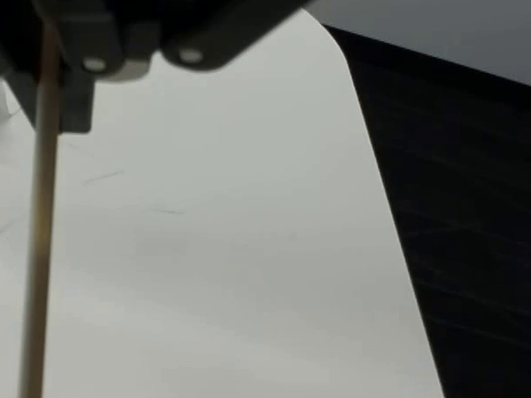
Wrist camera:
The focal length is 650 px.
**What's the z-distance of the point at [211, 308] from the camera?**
around 28 centimeters

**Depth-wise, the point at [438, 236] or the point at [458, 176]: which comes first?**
the point at [438, 236]

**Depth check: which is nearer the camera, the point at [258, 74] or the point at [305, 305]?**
the point at [305, 305]

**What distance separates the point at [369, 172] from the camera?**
around 40 centimeters

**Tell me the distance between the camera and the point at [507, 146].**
around 229 centimeters

